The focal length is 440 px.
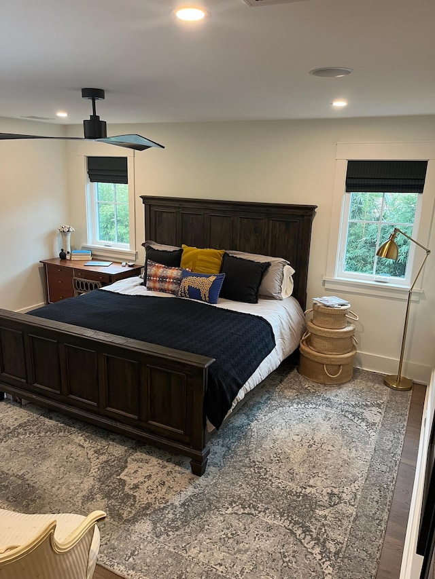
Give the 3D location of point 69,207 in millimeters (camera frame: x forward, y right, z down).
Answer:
(5977, -2005, -1115)

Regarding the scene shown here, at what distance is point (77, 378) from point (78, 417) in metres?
0.30

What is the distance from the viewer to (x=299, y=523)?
243 cm

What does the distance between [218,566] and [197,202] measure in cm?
359

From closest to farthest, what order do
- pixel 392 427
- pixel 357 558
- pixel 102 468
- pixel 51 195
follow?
pixel 357 558 < pixel 102 468 < pixel 392 427 < pixel 51 195

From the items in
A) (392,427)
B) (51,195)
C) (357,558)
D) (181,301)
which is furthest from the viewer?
(51,195)

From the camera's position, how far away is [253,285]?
418cm

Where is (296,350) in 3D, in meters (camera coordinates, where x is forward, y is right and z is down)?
(4.53, 0.81, 0.63)

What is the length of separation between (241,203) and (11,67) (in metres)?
2.64

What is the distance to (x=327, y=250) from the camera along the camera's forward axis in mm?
4422

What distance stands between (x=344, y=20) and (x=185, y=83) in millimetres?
1328

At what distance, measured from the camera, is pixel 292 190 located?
449 centimetres

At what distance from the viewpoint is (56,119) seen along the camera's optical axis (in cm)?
494

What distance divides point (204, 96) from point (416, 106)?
1.58 m

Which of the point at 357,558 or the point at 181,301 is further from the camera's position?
the point at 181,301

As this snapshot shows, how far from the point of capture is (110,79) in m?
2.62

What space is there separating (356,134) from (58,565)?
4.02 meters

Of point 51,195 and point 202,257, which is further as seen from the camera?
point 51,195

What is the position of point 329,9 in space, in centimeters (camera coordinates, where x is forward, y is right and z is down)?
(145, 37, -92)

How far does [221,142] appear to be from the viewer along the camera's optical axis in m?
4.73

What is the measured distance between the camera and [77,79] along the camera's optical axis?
2.64 metres

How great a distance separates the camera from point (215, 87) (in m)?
2.78

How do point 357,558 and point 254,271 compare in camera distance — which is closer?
point 357,558
